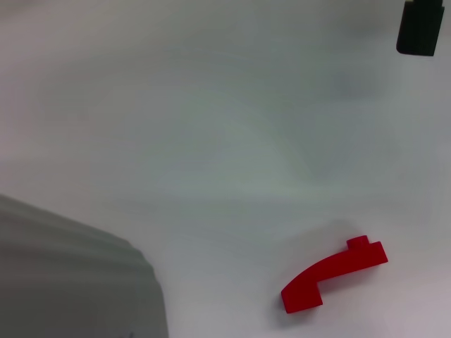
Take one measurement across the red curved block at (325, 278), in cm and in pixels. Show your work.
Actual span ≈ 4.9 cm
Opposite edges: (284, 305), (380, 242)
Span in the image = √((380 − 284)² + (305 − 242)²) = 115 px
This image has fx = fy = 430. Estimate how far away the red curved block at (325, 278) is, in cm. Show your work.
Depth = focal length × actual span ÷ span in the image = 430 × 4.9 ÷ 115 = 18.3 cm
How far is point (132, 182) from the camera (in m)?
0.220
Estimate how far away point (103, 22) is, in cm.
24.3
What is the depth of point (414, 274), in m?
0.190
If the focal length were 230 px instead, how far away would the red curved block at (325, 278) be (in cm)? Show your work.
Depth = focal length × actual span ÷ span in the image = 230 × 4.9 ÷ 115 = 9.8 cm
